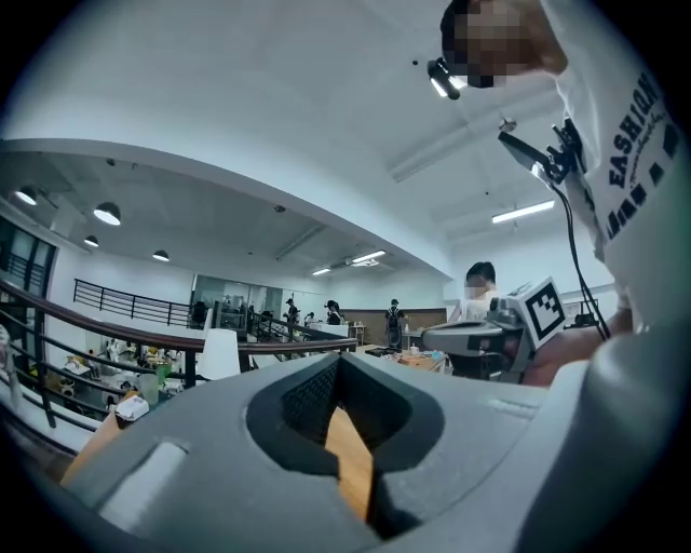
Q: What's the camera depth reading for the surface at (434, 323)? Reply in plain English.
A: The distance from the camera to the surface at (434, 323) is 4.11 meters.
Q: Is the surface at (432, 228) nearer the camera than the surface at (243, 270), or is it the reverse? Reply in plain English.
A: Comparing the surface at (432, 228) with the surface at (243, 270), the nearer to the camera is the surface at (432, 228).
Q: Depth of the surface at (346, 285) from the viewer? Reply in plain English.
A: The estimated depth of the surface at (346, 285) from the camera is 6.20 meters.
